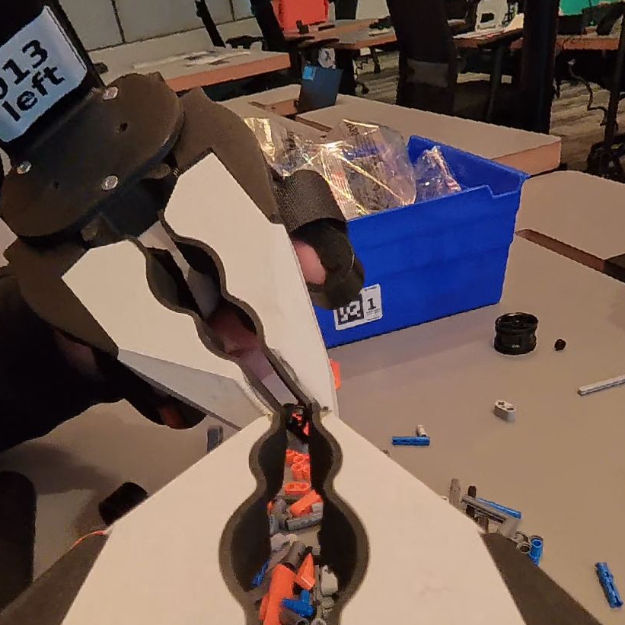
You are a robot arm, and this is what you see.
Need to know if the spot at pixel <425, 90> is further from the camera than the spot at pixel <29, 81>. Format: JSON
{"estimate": true}
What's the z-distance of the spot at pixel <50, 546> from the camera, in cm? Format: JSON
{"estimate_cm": 34.2}
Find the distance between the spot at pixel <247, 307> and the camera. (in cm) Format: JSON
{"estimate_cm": 17.6}
